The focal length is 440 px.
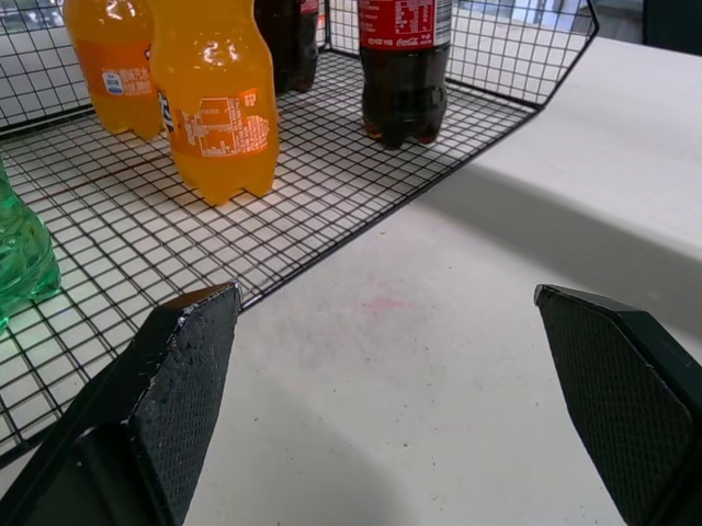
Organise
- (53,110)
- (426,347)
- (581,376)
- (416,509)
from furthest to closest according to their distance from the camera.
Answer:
(53,110), (426,347), (416,509), (581,376)

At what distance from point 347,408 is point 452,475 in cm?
4.3

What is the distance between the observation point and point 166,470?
65mm

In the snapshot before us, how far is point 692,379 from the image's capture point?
2.41 inches

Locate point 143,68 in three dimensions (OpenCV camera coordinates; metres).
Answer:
(-0.135, -0.128, 0.279)

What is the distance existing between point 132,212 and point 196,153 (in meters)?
0.06

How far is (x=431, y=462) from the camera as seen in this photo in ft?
0.48

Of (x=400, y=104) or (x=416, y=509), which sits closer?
(x=416, y=509)

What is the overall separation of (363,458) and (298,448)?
0.074 feet

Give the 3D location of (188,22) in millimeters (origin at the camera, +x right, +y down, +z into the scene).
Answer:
(-77, -116, 204)

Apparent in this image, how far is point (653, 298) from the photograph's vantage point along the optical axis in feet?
0.68

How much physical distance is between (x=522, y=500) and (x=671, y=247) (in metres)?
0.18

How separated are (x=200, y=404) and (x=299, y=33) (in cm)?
34.5

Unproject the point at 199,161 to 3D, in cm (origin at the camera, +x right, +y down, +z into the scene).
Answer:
(-8.2, -5.6, 23.4)

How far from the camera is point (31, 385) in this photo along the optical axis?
16.7cm

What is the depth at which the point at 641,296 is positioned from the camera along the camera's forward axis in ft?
0.69

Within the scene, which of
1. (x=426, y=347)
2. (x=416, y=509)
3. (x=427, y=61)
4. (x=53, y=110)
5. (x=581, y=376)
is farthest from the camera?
(x=53, y=110)

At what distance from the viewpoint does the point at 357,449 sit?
0.489 feet

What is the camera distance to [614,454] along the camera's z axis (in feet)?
0.24

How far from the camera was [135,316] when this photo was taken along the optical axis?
0.19 metres

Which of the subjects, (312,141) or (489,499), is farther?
(312,141)

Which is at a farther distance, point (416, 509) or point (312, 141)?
point (312, 141)

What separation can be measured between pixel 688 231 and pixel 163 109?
305 millimetres
